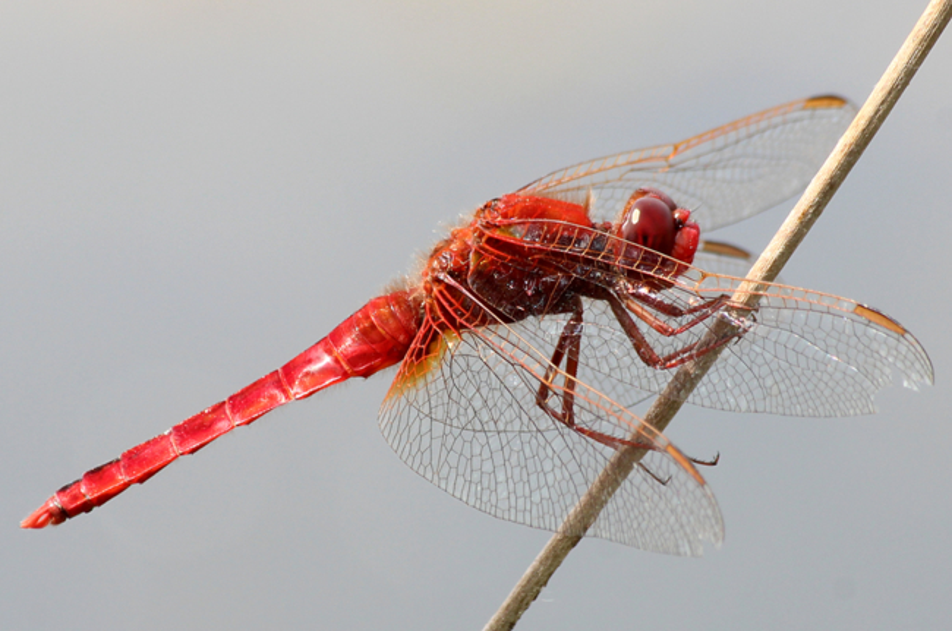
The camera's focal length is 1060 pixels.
* **the red dragonfly at 586,338 camera depth:** 0.055m
